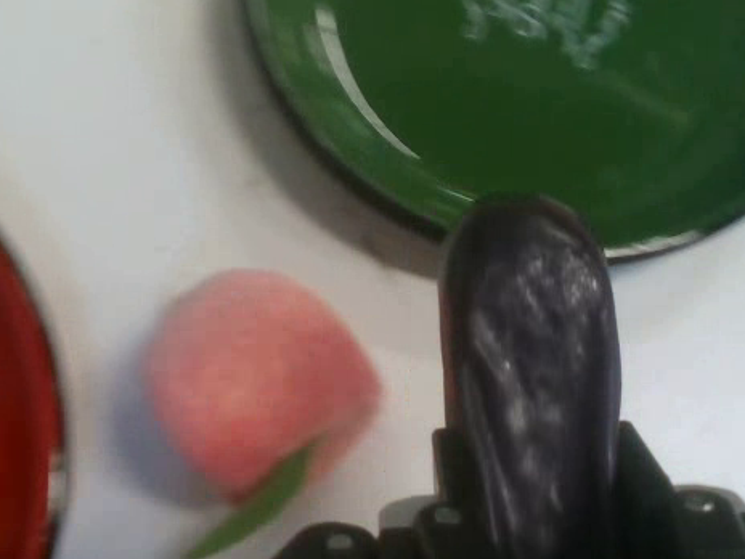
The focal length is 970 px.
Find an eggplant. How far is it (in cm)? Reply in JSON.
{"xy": [535, 384], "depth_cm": 16.6}
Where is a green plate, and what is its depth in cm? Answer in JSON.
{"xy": [551, 76], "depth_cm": 34.6}
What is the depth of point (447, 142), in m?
0.34
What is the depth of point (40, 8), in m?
0.35
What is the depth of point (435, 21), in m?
0.35
